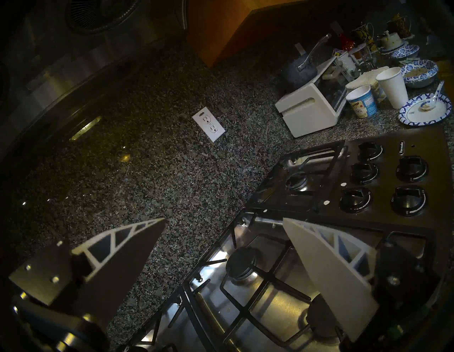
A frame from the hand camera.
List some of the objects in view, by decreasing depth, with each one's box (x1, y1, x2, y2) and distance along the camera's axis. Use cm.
red bottle: [338, 33, 356, 52]; 104.2 cm
metal saucepan: [280, 33, 331, 92]; 59.6 cm
white electrical outlet: [192, 107, 225, 142]; 59.2 cm
wooden cabinet: [187, 0, 339, 67]; 47.7 cm
blue ice cream tub: [346, 85, 377, 118]; 47.5 cm
black gas stove: [128, 126, 452, 351]; 30.2 cm

